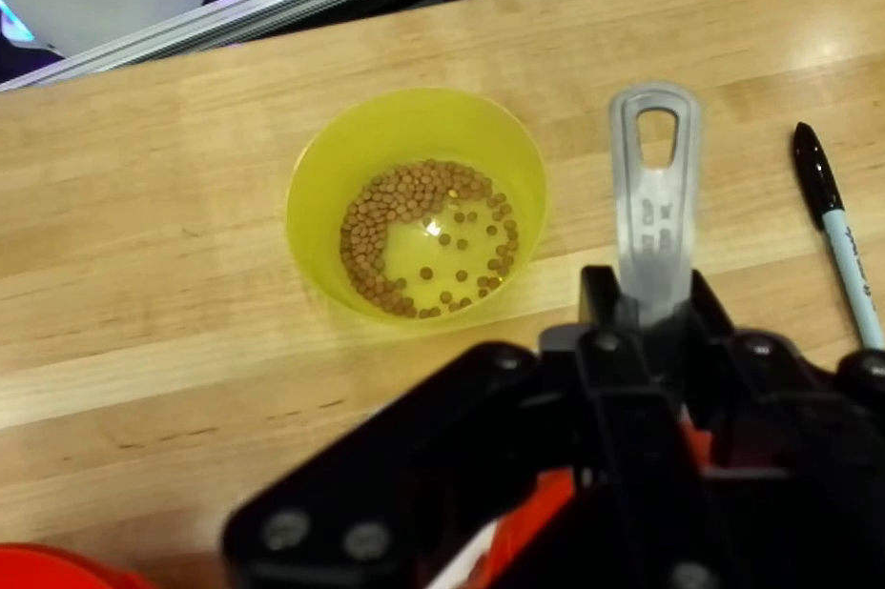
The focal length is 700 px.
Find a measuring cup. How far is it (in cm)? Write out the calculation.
Position in the image: (657, 236)
Edge pixels: (655, 83), (655, 322)
Span in the image = 322 - 83 = 239 px
Actual span ~ 5.1 cm
Depth = focal length * actual span / span in the image = 700 * 5.1 / 239 = 14.9 cm
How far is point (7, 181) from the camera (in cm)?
37.6
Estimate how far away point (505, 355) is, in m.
0.12
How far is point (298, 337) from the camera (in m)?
0.33
